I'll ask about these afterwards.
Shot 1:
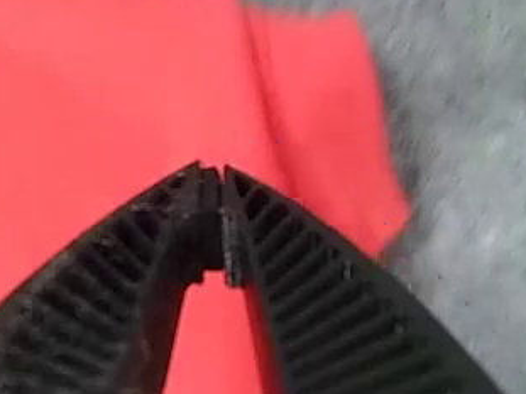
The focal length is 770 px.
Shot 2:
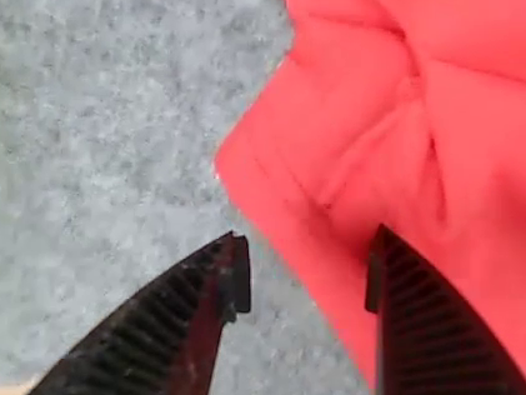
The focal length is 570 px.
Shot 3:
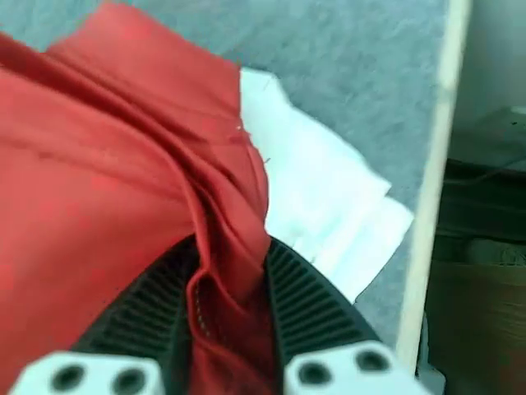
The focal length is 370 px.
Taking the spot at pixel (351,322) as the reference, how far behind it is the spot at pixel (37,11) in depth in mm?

146

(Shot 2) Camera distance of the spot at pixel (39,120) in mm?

143

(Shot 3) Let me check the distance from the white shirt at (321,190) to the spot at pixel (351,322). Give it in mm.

108

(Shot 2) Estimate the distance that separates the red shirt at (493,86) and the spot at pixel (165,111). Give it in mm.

76

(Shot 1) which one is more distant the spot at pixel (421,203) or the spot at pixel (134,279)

spot at pixel (421,203)

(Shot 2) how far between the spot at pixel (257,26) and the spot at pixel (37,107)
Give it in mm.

59

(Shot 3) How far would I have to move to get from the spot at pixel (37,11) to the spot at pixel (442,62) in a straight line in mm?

245

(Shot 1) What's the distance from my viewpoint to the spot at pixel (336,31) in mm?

182

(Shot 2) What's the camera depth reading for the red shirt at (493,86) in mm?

126

